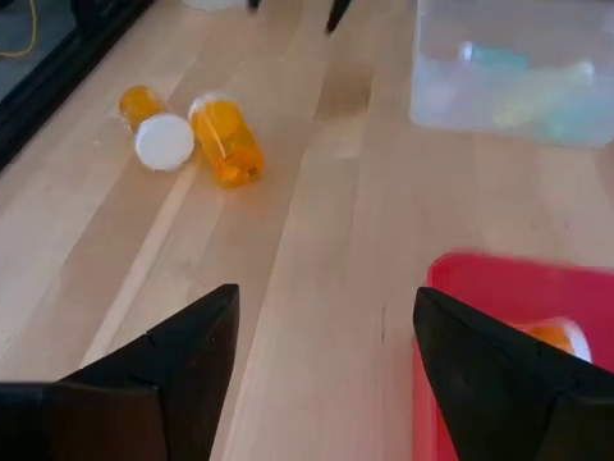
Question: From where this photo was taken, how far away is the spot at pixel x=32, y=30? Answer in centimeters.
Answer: 205.7

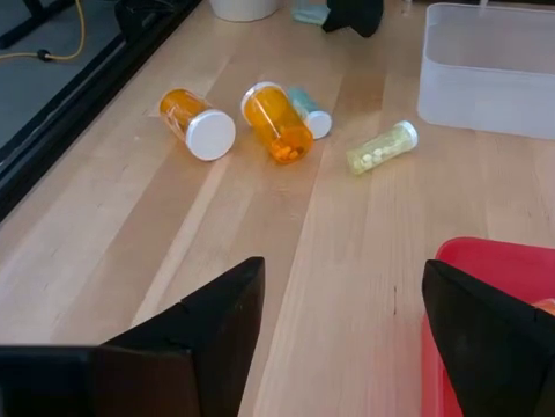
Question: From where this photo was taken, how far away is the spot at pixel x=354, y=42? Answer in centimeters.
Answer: 47.4

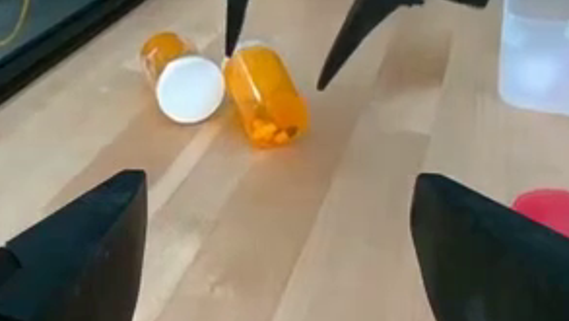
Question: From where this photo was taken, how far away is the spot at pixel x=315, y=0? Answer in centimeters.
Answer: 60.7

